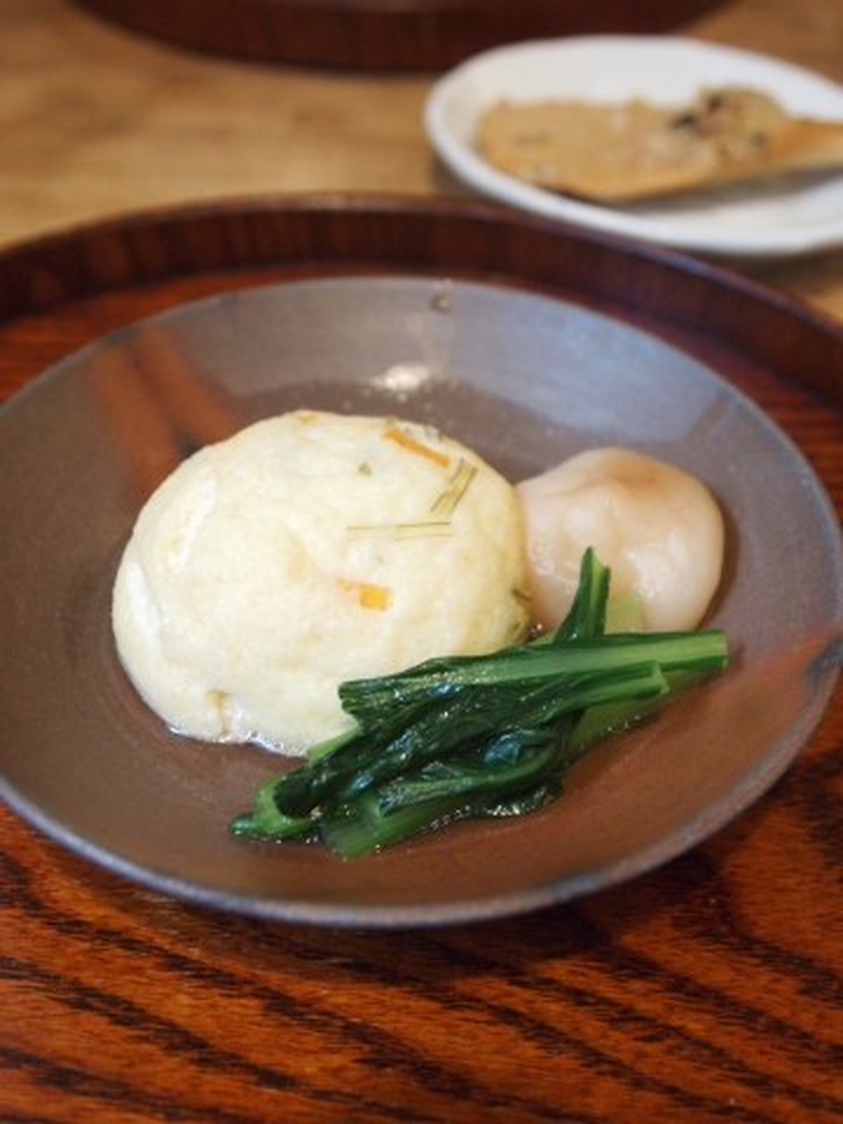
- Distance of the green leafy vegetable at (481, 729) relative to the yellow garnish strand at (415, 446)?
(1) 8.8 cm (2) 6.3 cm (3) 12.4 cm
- (2) 6.3 cm
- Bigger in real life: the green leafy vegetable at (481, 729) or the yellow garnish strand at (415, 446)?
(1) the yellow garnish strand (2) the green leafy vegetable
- (2) the green leafy vegetable
